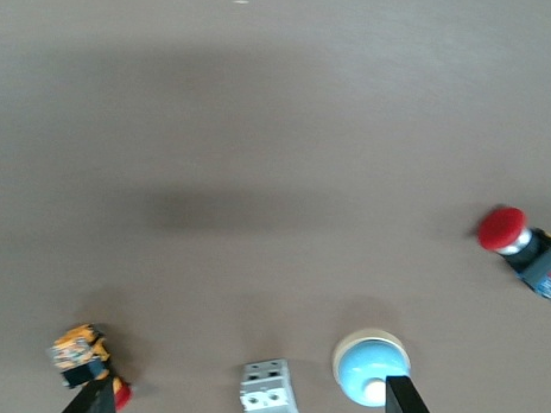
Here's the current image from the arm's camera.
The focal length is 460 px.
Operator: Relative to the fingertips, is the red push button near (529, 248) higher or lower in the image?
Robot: Higher.
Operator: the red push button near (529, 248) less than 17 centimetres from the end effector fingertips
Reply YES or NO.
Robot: NO.
